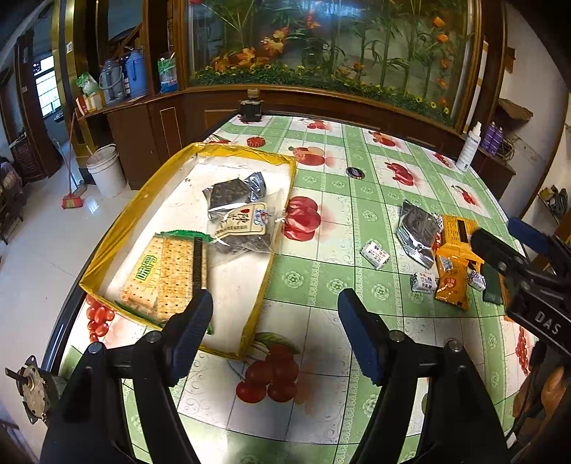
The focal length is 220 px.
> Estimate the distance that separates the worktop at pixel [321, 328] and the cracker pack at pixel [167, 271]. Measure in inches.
About 6.1 inches.
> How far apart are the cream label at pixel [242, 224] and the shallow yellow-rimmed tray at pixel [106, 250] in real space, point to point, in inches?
About 6.4 inches.
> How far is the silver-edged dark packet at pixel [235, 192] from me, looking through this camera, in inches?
About 11.1 inches.
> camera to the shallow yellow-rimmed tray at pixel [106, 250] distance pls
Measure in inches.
About 7.8 inches.
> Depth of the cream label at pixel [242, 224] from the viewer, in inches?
About 8.8 inches.
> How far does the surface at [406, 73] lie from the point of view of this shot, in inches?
About 34.5 inches.
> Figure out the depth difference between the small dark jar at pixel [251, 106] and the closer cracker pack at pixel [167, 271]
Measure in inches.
About 13.0 inches.
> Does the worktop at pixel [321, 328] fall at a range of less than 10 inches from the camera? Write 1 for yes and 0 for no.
1
